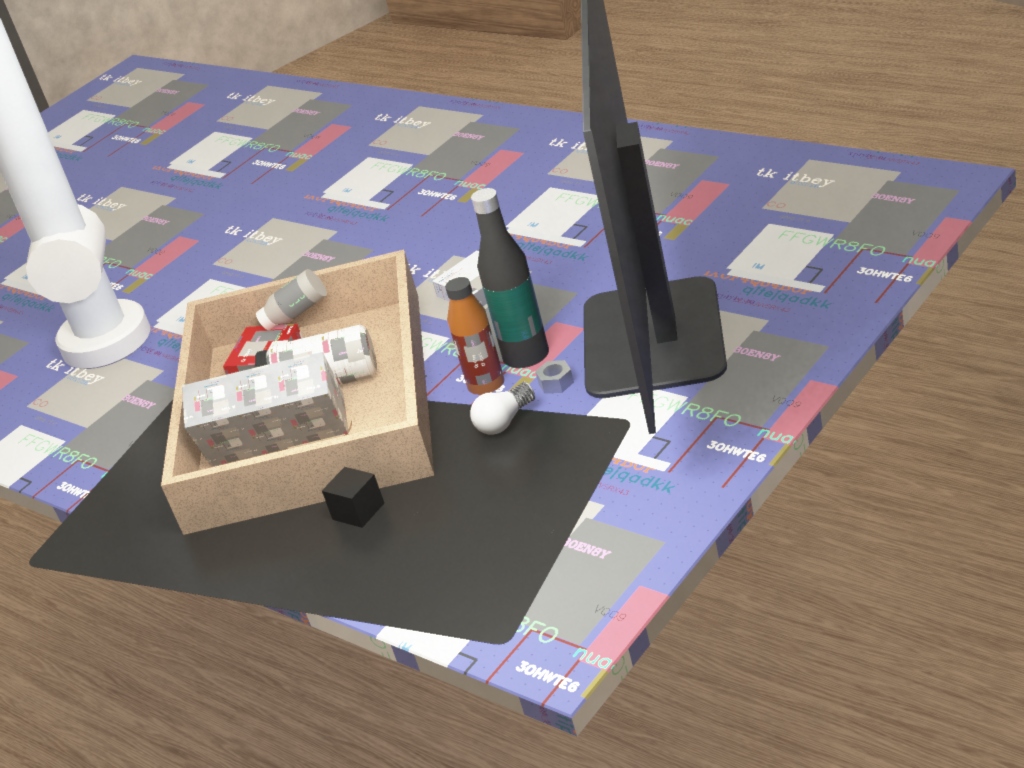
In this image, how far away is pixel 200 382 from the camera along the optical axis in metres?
1.880

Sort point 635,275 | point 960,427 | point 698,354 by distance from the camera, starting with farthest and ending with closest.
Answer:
1. point 960,427
2. point 698,354
3. point 635,275

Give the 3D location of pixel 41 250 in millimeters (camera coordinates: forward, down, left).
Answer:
(2087, -176, 619)

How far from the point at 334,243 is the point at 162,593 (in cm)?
104.4

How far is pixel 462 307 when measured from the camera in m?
1.870

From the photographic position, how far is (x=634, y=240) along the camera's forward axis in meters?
1.835

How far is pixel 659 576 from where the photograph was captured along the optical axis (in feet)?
5.280

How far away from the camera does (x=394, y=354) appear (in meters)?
2.045

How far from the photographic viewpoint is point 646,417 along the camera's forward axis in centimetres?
165.8

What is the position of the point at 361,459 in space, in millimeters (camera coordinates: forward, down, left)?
(1804, 86, 171)

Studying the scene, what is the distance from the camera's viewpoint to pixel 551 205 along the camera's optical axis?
2276 millimetres

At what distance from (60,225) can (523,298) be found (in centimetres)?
64.4

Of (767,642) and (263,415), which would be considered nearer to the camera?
(263,415)

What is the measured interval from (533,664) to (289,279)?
2.525 feet

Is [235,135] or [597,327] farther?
[235,135]

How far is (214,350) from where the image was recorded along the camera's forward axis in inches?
84.72

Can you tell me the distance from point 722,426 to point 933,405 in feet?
4.431

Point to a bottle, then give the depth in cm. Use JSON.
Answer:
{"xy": [292, 300], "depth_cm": 206.5}
